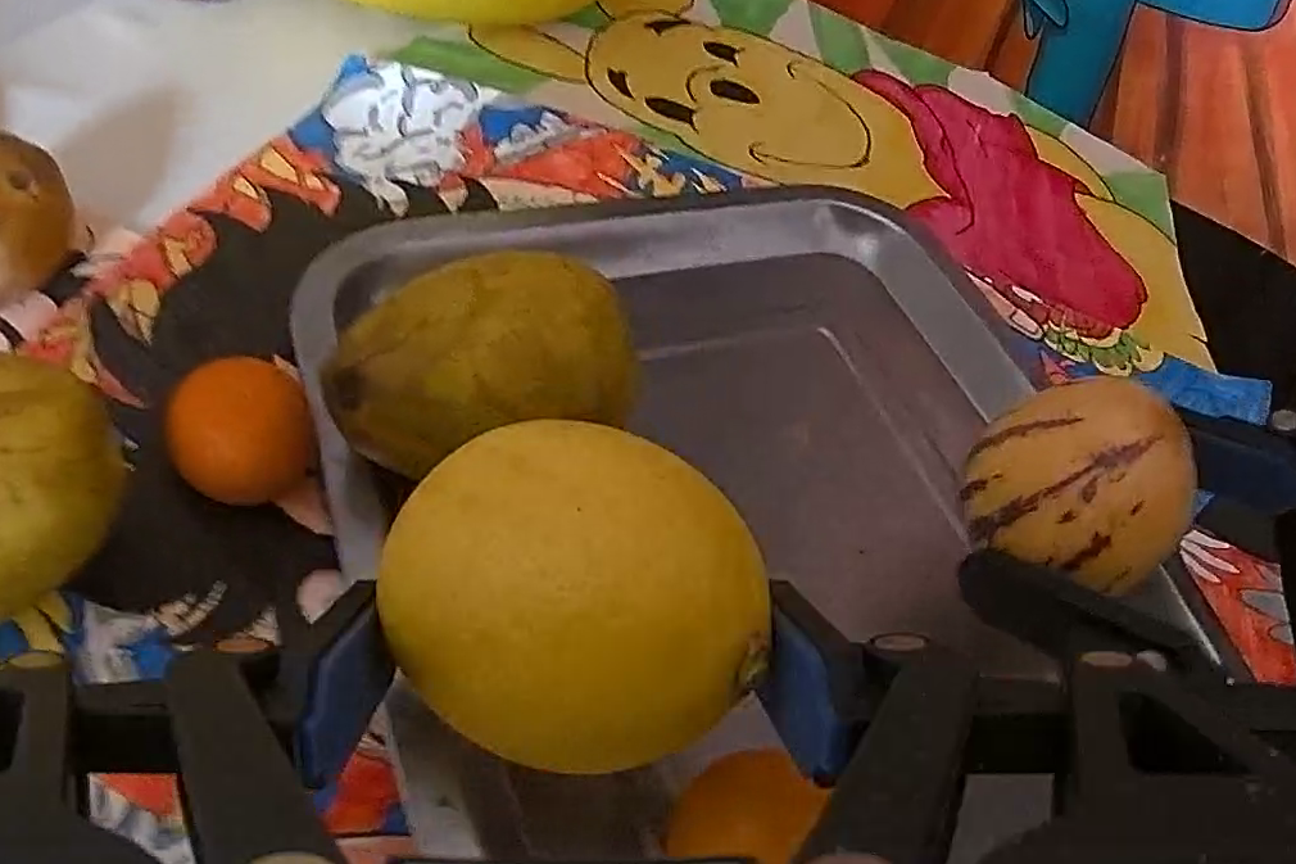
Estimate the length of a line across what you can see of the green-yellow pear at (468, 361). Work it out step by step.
True size ≈ 6.7 cm
Edges: (325, 401), (627, 317)
Size in pixels = √((627 − 325)² + (401 − 317)²) = 313 px
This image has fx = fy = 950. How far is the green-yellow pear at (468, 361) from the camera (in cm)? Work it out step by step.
Depth = focal length × true size / size in pixels = 950 × 6.7 / 313 = 20.3 cm
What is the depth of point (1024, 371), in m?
0.261
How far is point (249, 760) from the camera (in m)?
0.076
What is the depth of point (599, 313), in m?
0.203
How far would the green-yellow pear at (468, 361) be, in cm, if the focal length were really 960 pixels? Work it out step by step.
Depth = focal length × true size / size in pixels = 960 × 6.7 / 313 = 20.5 cm
